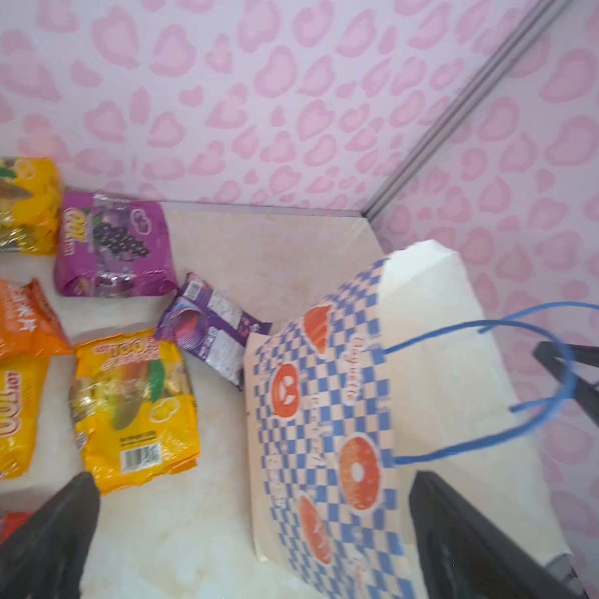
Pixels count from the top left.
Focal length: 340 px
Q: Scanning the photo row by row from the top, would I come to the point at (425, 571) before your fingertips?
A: No.
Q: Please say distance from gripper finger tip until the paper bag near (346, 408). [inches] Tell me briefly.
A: I estimate 7.8 in.
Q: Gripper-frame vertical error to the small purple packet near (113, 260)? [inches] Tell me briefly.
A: It's 3.0 in down.
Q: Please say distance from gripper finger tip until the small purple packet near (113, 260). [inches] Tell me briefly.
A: I estimate 16.9 in.
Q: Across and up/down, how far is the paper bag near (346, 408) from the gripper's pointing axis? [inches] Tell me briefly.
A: It's 3.1 in right and 4.3 in down.
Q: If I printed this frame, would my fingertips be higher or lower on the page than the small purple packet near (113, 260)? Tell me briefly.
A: In the frame, the fingertips appear lower than the small purple packet near (113, 260).
